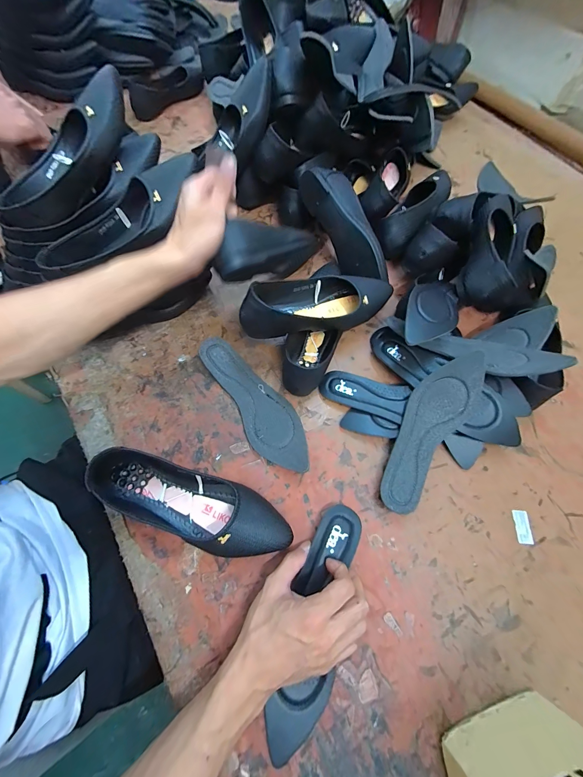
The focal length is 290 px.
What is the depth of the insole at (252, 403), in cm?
42.6
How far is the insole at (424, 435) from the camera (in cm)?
39.5
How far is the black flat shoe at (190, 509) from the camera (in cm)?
35.1
